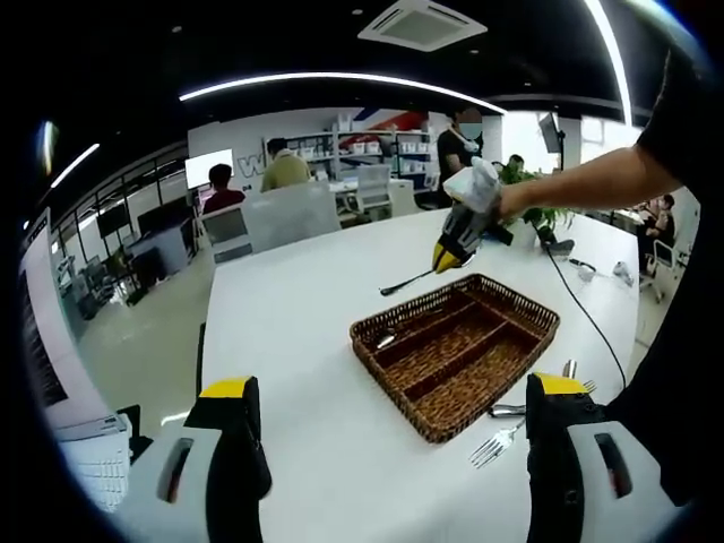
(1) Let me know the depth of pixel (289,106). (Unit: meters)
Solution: 3.356 meters, roughly.
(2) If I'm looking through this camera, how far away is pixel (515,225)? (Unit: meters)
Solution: Roughly 0.797 meters.
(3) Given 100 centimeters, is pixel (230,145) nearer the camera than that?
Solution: Nope.
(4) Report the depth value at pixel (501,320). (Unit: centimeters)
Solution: I'd say 41.7 centimeters.
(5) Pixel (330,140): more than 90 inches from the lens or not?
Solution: Yep.
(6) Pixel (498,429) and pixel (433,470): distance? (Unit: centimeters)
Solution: It's about 10.9 centimeters.
